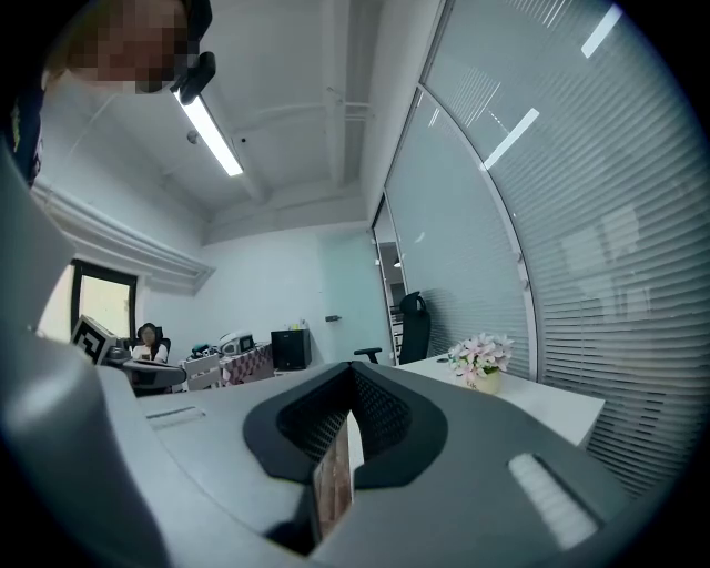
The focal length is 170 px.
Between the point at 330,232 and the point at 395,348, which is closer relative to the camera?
the point at 395,348

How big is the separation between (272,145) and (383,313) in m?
3.043

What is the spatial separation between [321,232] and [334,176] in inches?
42.59

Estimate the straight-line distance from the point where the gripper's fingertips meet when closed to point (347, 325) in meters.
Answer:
2.359

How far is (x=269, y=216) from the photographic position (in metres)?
2.731

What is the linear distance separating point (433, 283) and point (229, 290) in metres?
2.934

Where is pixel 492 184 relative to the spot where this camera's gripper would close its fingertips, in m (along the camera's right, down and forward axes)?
(0.550, -0.432, 0.390)

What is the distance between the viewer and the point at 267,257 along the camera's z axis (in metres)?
2.526

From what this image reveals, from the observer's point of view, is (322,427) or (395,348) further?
(395,348)

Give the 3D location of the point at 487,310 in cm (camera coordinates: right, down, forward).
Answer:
(60.7, 13.7, 64.0)

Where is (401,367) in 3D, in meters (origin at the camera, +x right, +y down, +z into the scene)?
(0.247, 0.468, 0.816)

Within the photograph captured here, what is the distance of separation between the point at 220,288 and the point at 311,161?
8.744 feet

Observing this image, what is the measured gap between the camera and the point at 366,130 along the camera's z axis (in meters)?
1.946

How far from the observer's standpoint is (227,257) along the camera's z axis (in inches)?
98.46

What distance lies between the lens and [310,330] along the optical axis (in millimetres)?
2346

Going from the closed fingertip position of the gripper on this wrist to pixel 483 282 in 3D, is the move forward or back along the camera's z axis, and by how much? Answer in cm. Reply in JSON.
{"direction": "forward", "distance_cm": 55.1}

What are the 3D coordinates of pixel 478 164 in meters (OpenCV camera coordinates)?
(0.530, -0.495, 0.531)

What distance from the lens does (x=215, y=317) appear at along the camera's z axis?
229.0 centimetres

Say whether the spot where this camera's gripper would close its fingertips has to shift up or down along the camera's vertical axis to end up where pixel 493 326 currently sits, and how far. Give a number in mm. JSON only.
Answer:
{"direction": "down", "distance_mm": 155}

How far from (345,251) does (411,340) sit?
1.784m

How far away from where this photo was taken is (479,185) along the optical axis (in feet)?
1.869

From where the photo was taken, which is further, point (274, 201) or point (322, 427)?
point (274, 201)

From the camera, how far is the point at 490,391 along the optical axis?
379 millimetres

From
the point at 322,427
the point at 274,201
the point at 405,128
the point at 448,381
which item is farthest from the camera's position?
the point at 274,201

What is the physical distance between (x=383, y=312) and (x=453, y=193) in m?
1.932

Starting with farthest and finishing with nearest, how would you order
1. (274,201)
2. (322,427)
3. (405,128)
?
(274,201)
(405,128)
(322,427)

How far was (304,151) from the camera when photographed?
2.209 m
